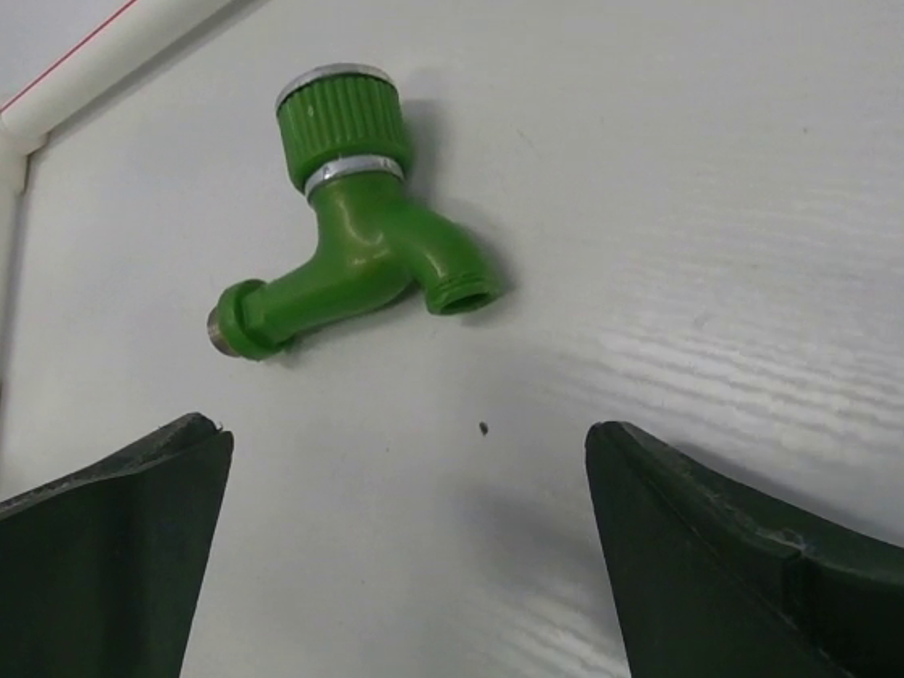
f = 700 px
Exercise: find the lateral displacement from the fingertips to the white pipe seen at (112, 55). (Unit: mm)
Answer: Around 145 mm left.
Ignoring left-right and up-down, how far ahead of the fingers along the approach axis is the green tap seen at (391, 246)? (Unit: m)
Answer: About 0.065 m.
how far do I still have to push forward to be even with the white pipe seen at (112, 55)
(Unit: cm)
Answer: It's 24.1 cm.
